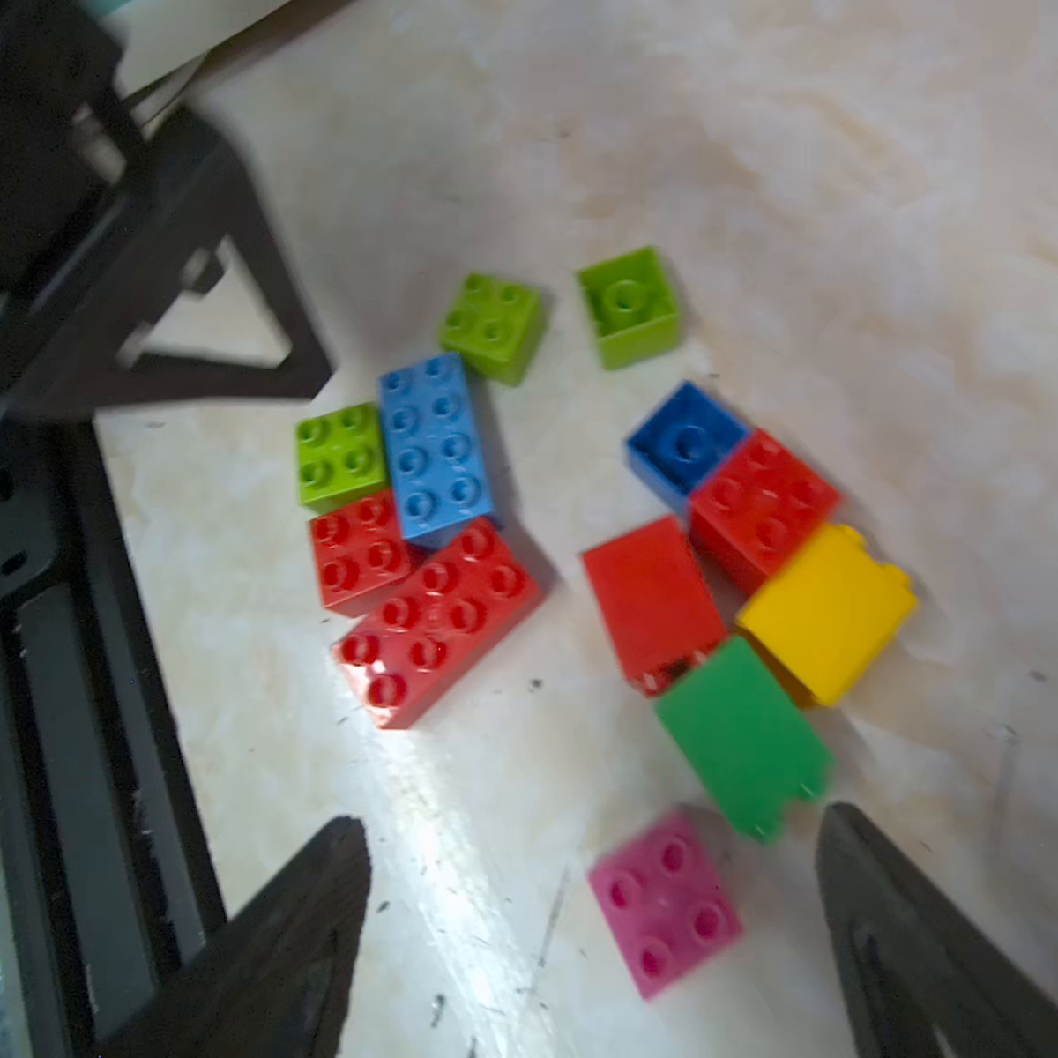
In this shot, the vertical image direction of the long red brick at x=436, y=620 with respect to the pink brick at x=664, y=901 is up.
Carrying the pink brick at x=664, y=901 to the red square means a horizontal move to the left in the frame.
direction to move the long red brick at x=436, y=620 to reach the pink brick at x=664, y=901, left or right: right
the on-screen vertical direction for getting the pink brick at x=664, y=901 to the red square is up
